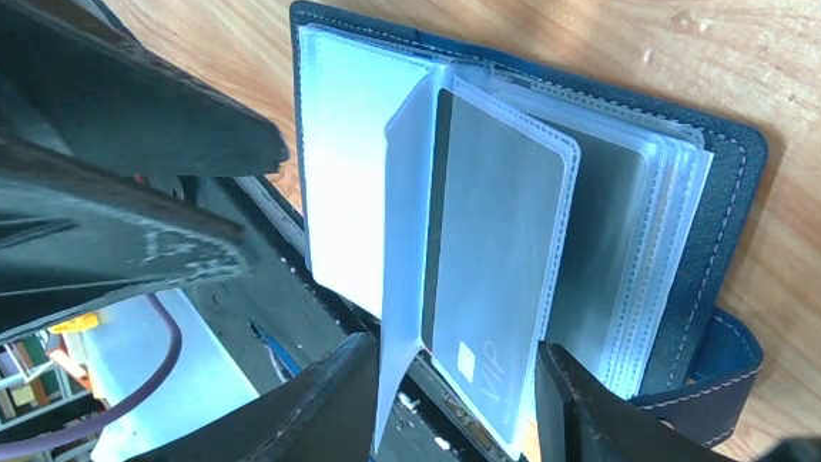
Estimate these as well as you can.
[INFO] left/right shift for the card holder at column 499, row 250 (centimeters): right 1.1
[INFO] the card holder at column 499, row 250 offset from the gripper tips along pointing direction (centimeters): 2.3
